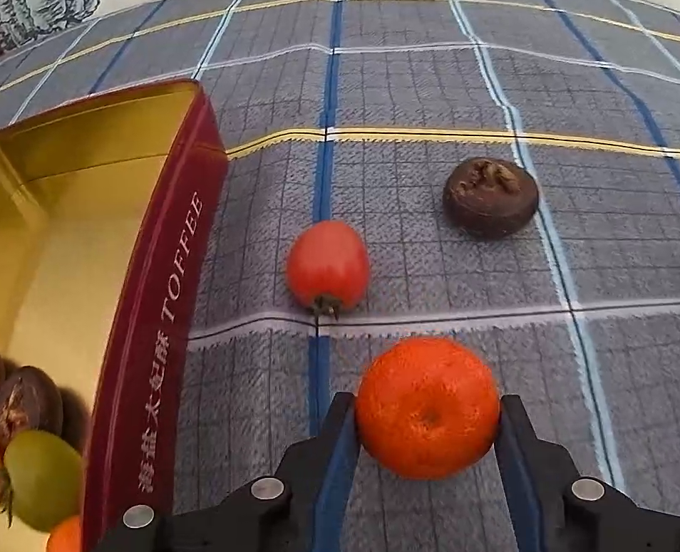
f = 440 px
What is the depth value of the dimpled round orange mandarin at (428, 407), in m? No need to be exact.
0.10 m.
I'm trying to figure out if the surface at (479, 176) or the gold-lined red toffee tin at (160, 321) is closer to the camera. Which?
The gold-lined red toffee tin at (160, 321).
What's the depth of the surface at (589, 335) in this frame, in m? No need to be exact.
0.15 m.
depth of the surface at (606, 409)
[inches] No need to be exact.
5 in.
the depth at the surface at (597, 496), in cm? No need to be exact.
6 cm.
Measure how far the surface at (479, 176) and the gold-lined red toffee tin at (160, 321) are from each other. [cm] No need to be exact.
14 cm.
